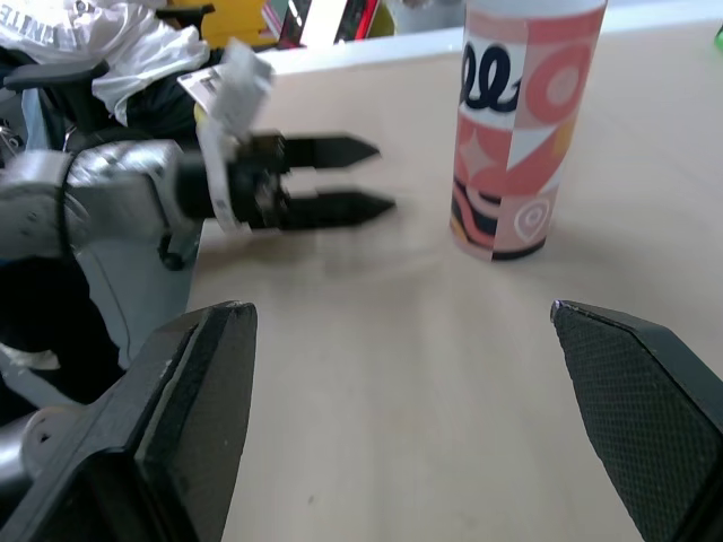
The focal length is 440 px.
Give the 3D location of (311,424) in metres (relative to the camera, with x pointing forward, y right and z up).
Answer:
(0.219, -0.026, -0.074)

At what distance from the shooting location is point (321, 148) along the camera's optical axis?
340mm

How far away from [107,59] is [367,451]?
1.225 m

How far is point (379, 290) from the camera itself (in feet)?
0.924

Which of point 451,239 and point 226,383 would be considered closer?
point 226,383

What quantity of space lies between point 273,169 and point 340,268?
78mm

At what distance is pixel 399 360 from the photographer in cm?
24.1

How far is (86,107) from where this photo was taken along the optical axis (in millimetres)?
1048

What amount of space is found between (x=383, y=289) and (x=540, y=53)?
0.154m

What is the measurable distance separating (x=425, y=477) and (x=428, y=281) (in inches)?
4.86

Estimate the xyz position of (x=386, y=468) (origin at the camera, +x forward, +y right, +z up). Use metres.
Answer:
(0.199, 0.011, -0.088)

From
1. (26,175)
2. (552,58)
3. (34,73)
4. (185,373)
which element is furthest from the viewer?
(34,73)

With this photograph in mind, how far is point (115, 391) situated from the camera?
61mm

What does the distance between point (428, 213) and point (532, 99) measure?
0.129 metres

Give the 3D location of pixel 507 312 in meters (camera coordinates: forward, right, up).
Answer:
(0.257, 0.084, -0.022)

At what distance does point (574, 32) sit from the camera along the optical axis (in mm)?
197

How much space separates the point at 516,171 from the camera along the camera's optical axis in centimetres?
24.2

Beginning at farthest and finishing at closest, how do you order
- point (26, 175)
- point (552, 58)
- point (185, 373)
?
point (26, 175) → point (552, 58) → point (185, 373)

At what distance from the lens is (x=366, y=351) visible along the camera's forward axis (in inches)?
9.79

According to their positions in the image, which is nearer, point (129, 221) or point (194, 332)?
point (194, 332)

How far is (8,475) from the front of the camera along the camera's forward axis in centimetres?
30.7

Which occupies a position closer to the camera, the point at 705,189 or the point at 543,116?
the point at 543,116

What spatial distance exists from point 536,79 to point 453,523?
203mm
